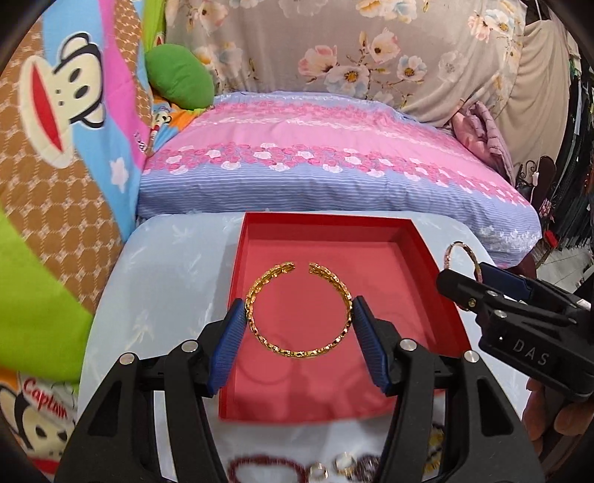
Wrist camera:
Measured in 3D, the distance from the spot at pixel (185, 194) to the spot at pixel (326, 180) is twenty-six centimetres.
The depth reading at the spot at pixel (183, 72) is fifty-six centimetres.
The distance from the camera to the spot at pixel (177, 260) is twenty-nine centimetres.
